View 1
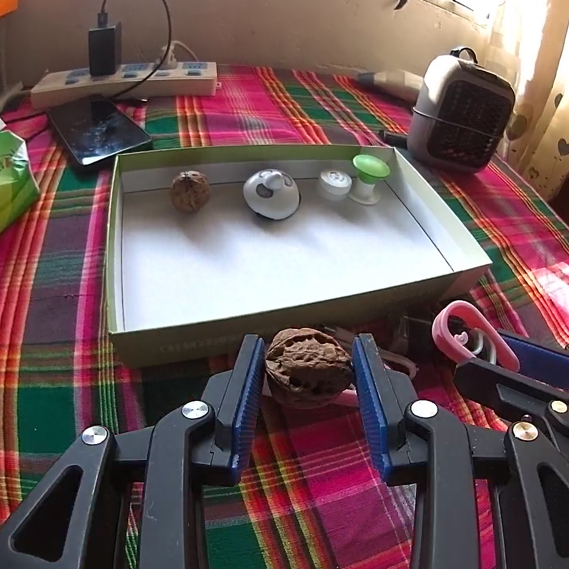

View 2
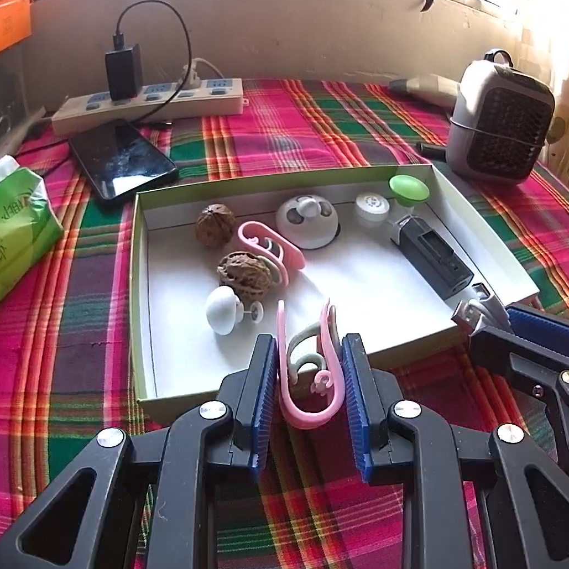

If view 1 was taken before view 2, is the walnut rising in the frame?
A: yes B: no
A: yes

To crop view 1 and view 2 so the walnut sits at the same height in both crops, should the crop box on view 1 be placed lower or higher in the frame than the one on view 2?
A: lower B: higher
A: lower

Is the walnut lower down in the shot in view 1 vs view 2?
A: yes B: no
A: yes

